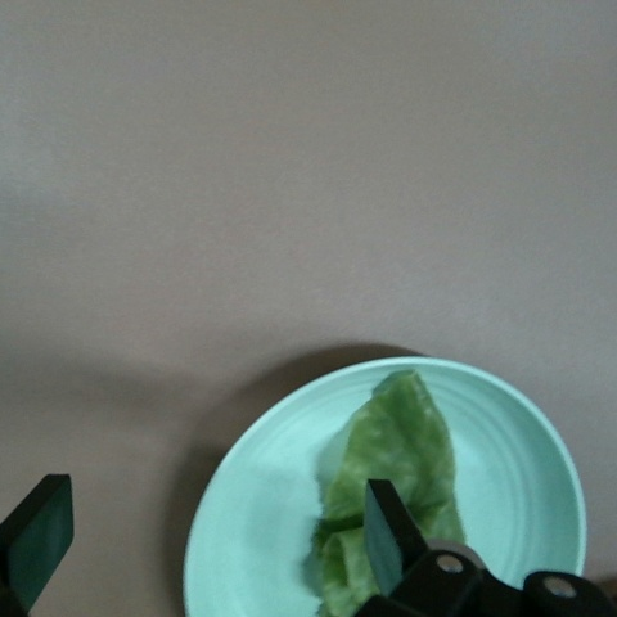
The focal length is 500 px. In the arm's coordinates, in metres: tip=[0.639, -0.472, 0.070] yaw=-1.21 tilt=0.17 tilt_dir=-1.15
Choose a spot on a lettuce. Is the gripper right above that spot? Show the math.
Lettuce: at (399, 444)
Going straight down, the gripper lands at: (203, 434)
Offset right in the image: about 0.090 m
Offset up in the image: about -0.006 m
Image right, in the arm's axes = (cos(yaw), sin(yaw)) = (cos(-1.21), sin(-1.21)) = (0.353, -0.936)
Image up, in the arm's axes = (-sin(yaw), cos(yaw)) = (0.936, 0.353)
Move = offset right * image right + offset up * image up = 0.090 * (0.353, -0.936) + (-0.006) * (0.936, 0.353) = (0.026, -0.086) m
Goal = tip + move = (0.639, -0.472) + (0.026, -0.086) = (0.665, -0.558) m
Length of the move = sqrt(0.026^2 + (-0.086)^2) = 0.090 m
Lined up (within 0.02 m)? 0.090 >= 0.02, so no
